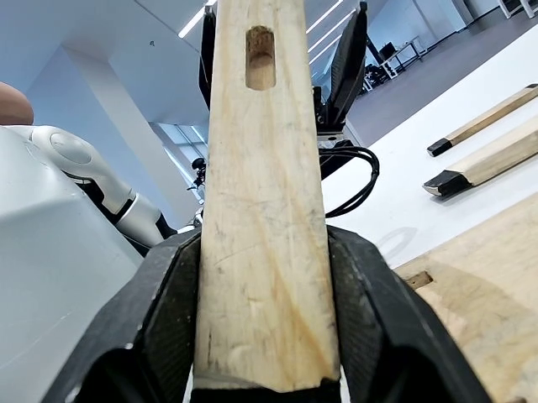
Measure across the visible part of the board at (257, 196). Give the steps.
Physical size: about 3.8 cm
Edges: (206, 196), (321, 196)
Size in pixels = 321 - 206 = 115 px
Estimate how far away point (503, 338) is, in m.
0.11
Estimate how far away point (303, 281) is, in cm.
7.1
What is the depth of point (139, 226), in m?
0.36
